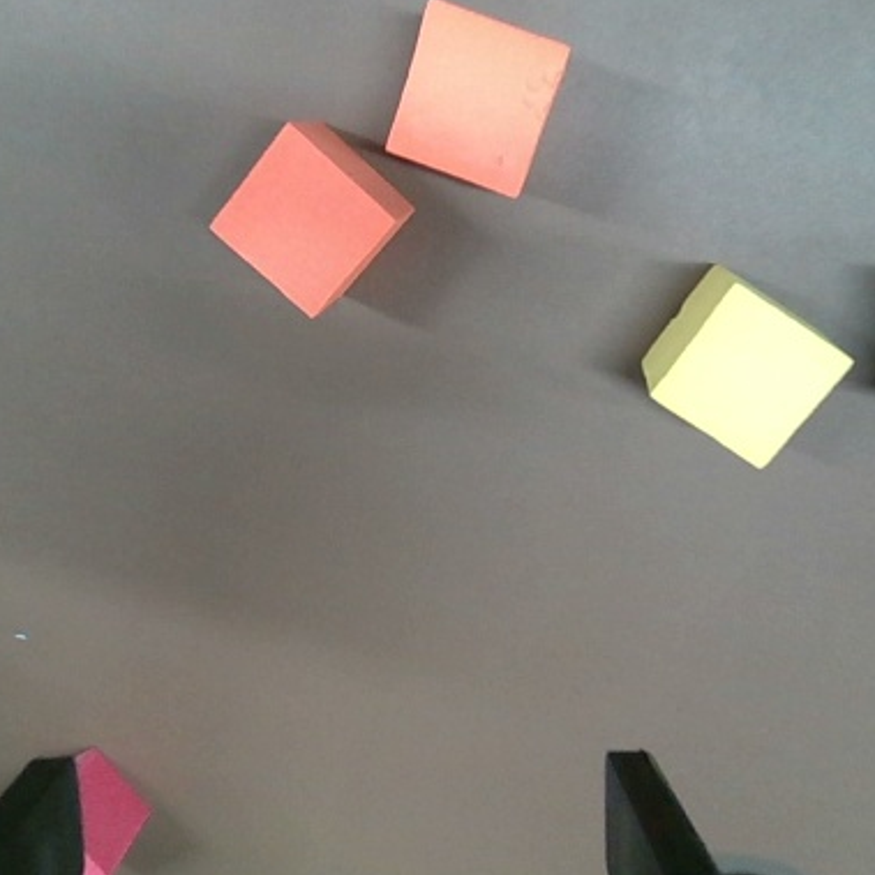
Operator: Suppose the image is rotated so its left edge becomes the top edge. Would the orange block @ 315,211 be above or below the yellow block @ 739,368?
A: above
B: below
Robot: A
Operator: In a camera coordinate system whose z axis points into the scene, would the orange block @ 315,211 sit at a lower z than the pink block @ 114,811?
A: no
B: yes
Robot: B
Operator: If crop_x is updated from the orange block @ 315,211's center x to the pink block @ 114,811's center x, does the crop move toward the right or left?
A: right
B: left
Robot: B
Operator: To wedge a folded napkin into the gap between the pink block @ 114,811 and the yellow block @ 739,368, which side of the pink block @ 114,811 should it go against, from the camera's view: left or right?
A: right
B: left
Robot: A
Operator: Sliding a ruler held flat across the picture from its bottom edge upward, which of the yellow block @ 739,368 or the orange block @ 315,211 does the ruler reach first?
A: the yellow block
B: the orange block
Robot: A
